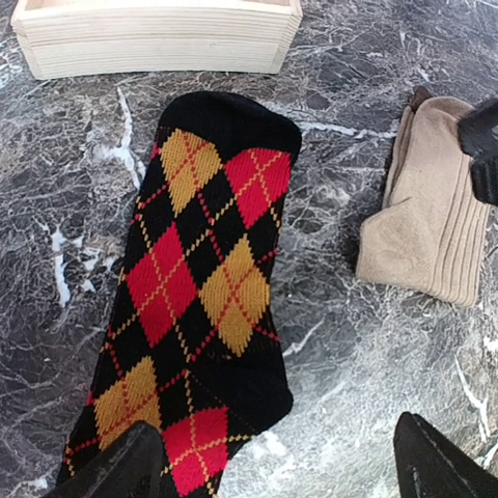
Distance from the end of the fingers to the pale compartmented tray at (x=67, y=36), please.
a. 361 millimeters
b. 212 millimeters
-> b
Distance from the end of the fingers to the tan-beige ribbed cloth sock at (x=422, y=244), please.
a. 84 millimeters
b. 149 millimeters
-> b
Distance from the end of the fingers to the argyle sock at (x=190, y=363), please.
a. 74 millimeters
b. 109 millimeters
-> a
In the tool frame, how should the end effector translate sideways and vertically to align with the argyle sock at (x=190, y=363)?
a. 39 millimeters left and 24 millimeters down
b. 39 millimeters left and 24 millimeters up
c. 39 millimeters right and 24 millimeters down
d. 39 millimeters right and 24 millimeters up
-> a
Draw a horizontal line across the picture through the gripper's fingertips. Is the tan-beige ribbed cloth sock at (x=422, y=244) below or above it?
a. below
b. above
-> b
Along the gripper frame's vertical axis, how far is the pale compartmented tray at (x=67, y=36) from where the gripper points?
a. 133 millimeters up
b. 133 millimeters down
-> a
